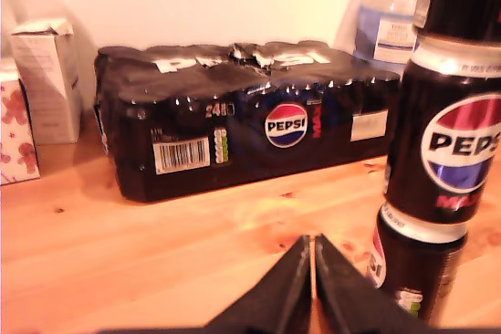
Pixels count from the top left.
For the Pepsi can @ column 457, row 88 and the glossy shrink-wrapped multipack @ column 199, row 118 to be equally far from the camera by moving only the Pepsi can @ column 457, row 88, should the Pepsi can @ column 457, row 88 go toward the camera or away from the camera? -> away from the camera
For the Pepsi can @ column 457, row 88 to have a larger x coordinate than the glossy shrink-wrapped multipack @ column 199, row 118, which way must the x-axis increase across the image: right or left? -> right
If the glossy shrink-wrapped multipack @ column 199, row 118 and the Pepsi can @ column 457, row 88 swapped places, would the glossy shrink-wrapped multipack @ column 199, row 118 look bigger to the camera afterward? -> yes
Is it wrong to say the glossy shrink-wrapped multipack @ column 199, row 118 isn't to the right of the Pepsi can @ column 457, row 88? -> no
